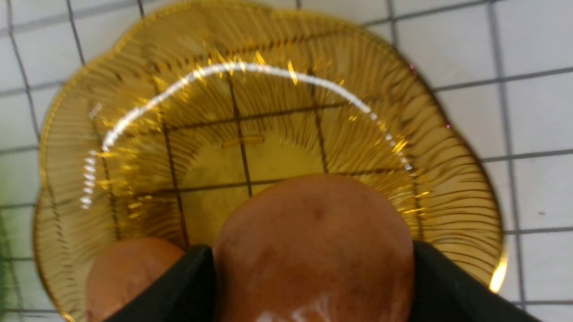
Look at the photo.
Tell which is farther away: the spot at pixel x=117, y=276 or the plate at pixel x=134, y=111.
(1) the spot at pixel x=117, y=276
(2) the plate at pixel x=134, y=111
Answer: (2)
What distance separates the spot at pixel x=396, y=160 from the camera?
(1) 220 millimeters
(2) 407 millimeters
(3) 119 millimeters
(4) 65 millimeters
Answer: (1)
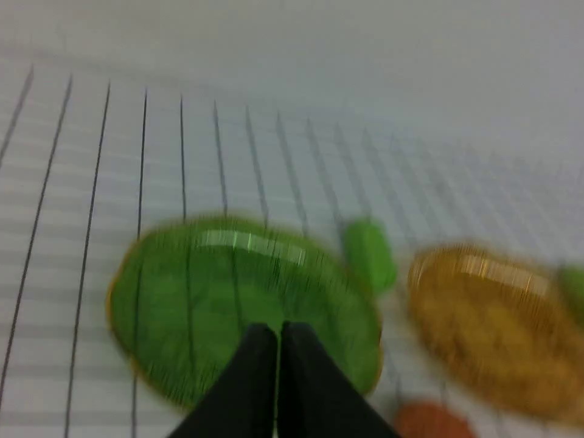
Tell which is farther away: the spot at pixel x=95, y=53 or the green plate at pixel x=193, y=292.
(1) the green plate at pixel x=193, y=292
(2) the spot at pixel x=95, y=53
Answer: (2)
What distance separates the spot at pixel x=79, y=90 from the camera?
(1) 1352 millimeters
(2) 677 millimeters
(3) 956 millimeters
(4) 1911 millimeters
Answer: (2)
